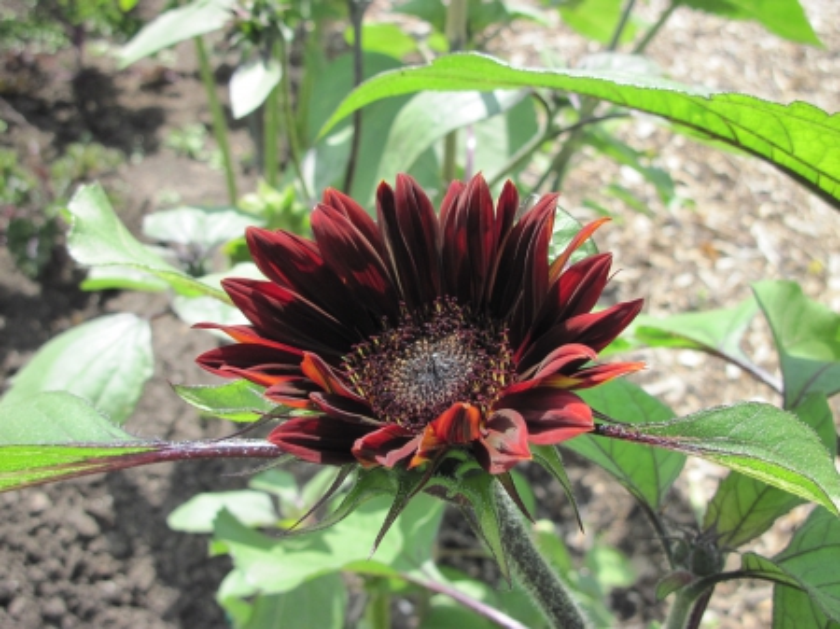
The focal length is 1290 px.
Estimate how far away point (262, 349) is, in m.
0.342
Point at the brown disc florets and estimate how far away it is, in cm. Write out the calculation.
Position in the image: (432, 364)
Edges: (351, 381), (508, 348)
Span in the image = sqrt((508 - 351)^2 + (381 - 348)^2) = 160 px
True span: about 4.7 cm
Distance = focal length * true span / span in the image = 1290 * 4.7 / 160 = 37.9 cm
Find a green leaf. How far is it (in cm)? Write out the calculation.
Position in the image: (331, 544)
Edges: (234, 559), (435, 529)
Span in the image = sqrt((435 - 234)^2 + (559 - 529)^2) = 203 px
True span: about 7.5 cm
Distance = focal length * true span / span in the image = 1290 * 7.5 / 203 = 47.7 cm
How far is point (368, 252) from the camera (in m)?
0.361
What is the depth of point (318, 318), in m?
0.365
